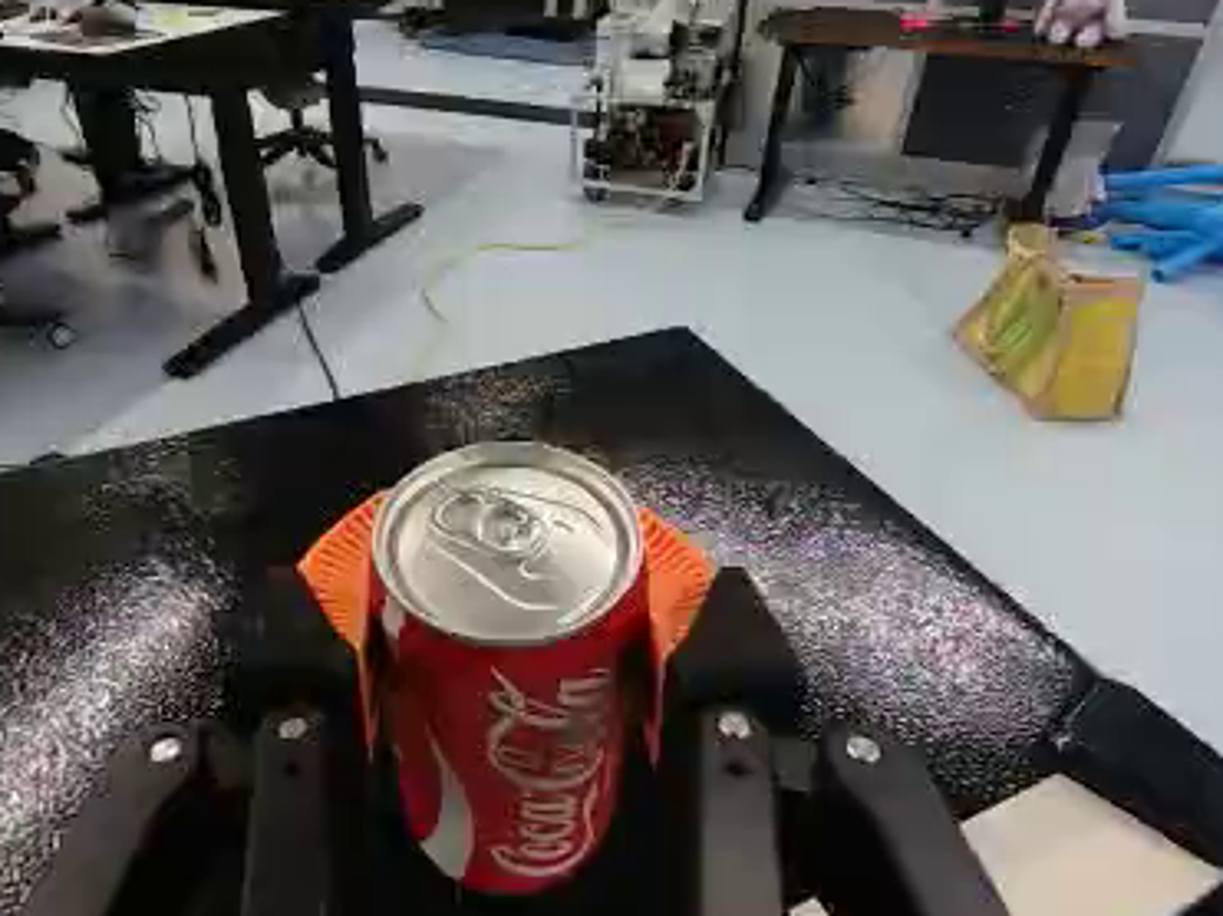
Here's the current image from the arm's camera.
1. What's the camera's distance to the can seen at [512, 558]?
Roughly 15.8 centimeters.
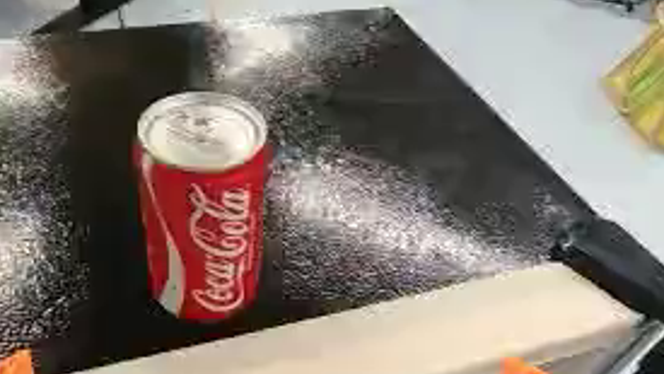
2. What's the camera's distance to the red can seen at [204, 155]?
Roughly 23.6 centimeters.
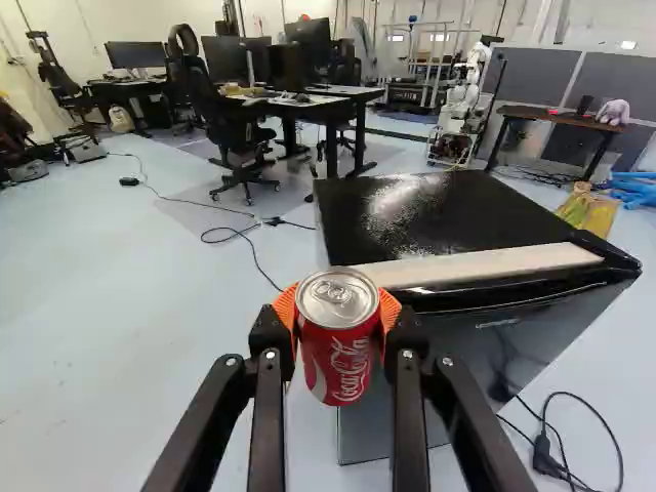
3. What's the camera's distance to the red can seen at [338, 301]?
Roughly 16.1 centimeters.
